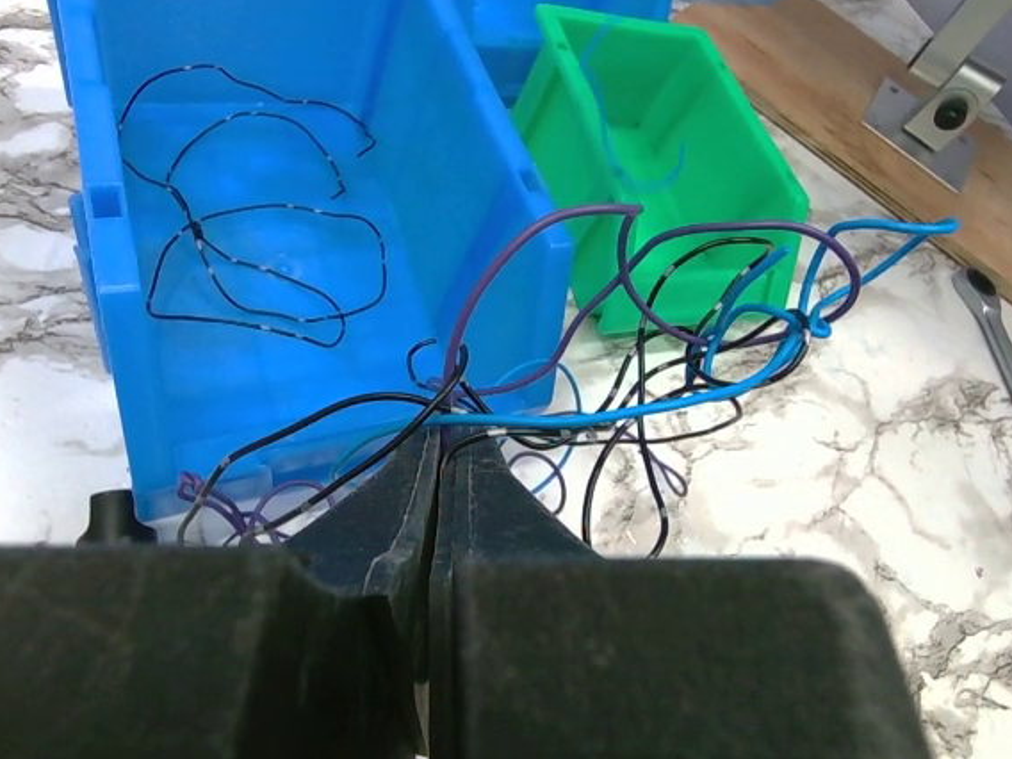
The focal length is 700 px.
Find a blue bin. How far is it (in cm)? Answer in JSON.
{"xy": [319, 6], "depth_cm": 34.1}
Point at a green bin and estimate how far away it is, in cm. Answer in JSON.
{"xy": [683, 148], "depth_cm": 44.2}
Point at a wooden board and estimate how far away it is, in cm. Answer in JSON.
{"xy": [809, 70], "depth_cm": 59.4}
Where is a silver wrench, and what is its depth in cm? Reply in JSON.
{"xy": [975, 287], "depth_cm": 51.2}
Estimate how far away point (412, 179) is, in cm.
33.9
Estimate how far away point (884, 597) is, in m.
0.352
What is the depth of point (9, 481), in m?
0.251
